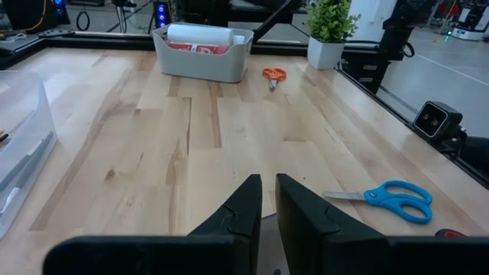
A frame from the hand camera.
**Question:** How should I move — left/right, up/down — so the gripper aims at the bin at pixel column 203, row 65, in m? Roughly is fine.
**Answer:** Left: 0.10 m, then up: 0.03 m

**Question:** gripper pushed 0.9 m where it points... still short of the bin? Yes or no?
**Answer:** No

